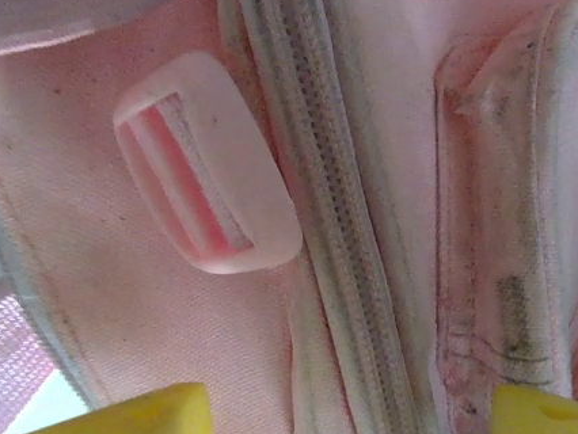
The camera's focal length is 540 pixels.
The distance from the camera to pixel (190,387) comes out to 8.9 cm.
In camera coordinates, pixel (14,404) has a depth of 13.6 cm.
Pixel (221,402) sits deeper in the scene than pixel (514,426), by 4.0 cm.
Measured from the camera, the closer of pixel (33,362) and pixel (61,426) is pixel (61,426).
distance from pixel (61,426) to pixel (221,402) is roughly 4.6 cm
A string stretched from pixel (33,362) to pixel (190,387) would measure 6.7 cm.
Measured in 3D, the distance from pixel (514,426) to pixel (14,404) is 11.7 cm.
